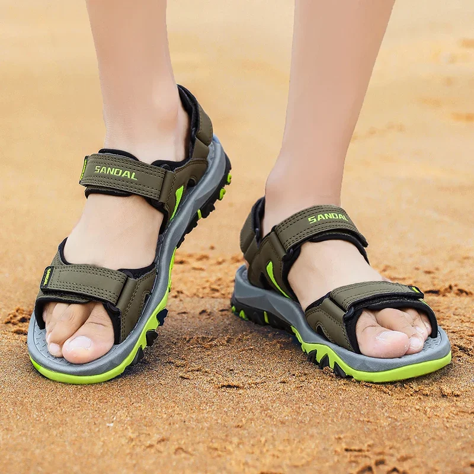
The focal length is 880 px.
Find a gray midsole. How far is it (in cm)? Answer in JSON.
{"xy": [159, 282], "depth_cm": 78.0}
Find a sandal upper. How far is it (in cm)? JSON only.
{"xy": [127, 183], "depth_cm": 77.1}
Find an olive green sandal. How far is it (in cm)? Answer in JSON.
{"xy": [134, 285], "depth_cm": 74.5}
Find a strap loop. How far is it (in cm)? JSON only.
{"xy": [84, 281], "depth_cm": 73.5}
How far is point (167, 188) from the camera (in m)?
0.79
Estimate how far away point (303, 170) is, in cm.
79.6
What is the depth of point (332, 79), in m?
0.78
